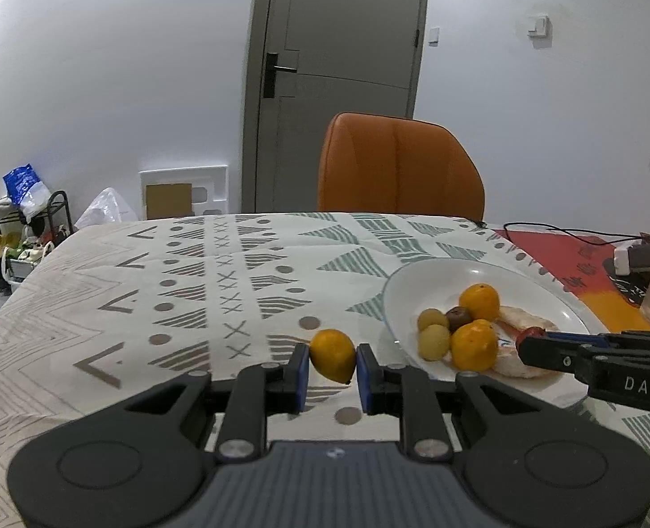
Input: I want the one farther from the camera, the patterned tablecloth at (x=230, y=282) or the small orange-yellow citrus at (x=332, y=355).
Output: The patterned tablecloth.
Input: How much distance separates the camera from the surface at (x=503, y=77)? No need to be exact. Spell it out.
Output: Ninety-eight centimetres.
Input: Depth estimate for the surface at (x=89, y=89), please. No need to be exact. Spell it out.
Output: One hundred seventeen centimetres.
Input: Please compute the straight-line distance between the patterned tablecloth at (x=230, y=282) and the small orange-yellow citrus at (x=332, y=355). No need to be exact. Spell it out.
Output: Twenty-one centimetres.
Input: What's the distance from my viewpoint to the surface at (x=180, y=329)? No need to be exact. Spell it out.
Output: Twenty-five centimetres.
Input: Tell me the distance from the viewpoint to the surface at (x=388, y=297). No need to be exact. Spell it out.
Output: Twenty-seven centimetres.
